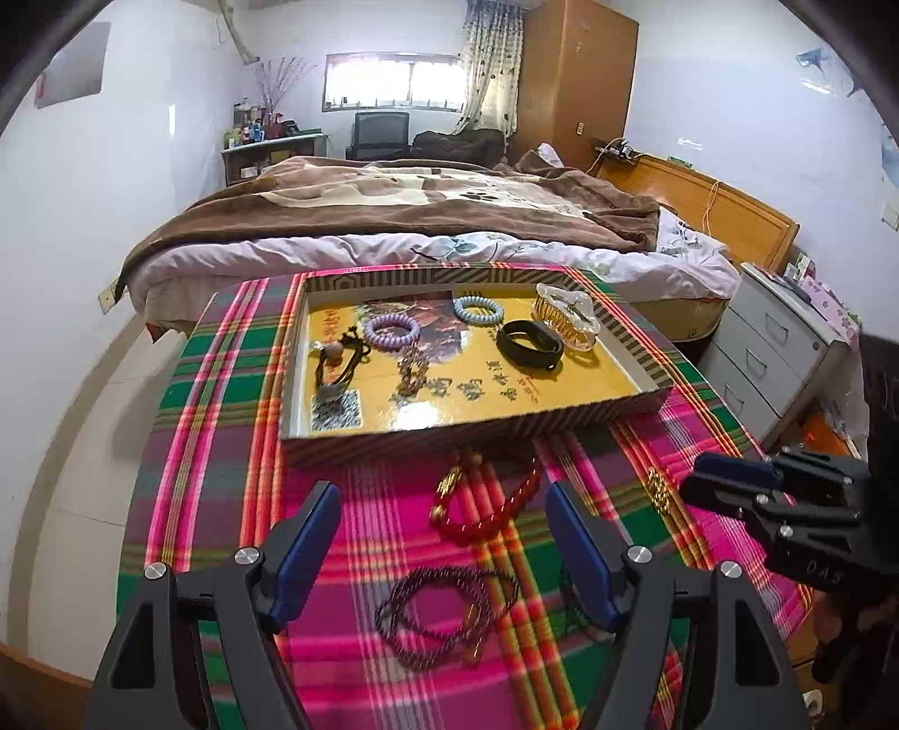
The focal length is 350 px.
depth check: moving the black wristband at pixel (544, 356) to the plaid cloth at pixel (217, 482), does it go closer to the camera or farther from it?
Answer:
closer
Please say whether the black wristband at pixel (544, 356) appears left or right of the plaid cloth at pixel (217, 482) in the photo.
Answer:
right
To get to the black wristband at pixel (544, 356), what vertical direction in the photo does the plaid cloth at pixel (217, 482) need to move in?
Answer:
up
Is the black wristband at pixel (544, 356) less than 4.3 centimetres wide? Write 1 for yes and 0 for no.
Answer:
0
